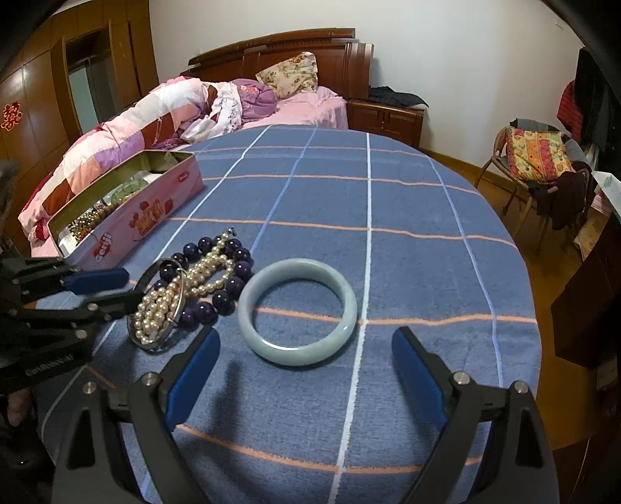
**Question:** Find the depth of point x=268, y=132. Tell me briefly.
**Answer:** Approximately 37.4 cm.

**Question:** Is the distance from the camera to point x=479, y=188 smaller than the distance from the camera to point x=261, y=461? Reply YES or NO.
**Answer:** NO.

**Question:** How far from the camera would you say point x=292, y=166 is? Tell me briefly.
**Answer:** About 28.5 cm from the camera.

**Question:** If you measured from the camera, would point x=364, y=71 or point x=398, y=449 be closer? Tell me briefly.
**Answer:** That would be point x=398, y=449.

